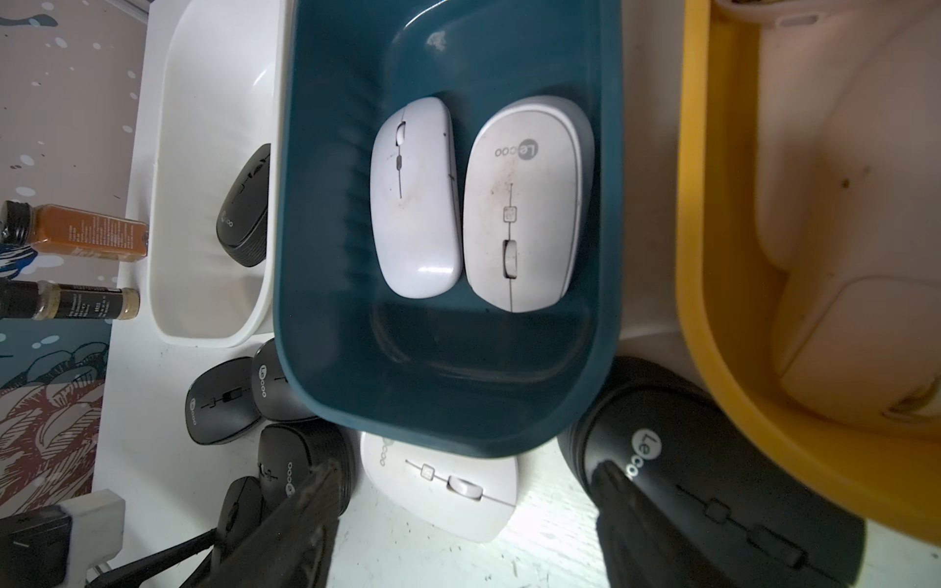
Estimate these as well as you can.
If you flipped this picture across its vertical axis, on which side of the white mouse at column 413, row 184 would the black mouse at column 223, row 415 be: right or left? -> right
From the camera's view, would pushing the black mouse at column 223, row 415 on its right side make it slide toward the stray mouse at column 531, row 166? -> no
If this image were a map with north pointing down, which of the black mouse at column 223, row 415 or the stray mouse at column 531, row 166 would lie further north? -> the black mouse
A scan reads the image's pixels row by row starting from the top. Which does it reach first, the white mouse at column 413, row 184 or the black mouse at column 223, row 415? -> the white mouse
